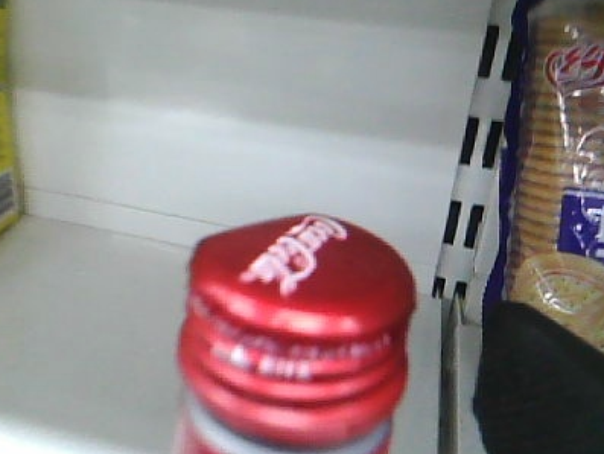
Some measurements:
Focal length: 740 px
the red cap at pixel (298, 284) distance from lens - 8.7 centimeters
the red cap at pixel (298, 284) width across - 2.6 centimeters
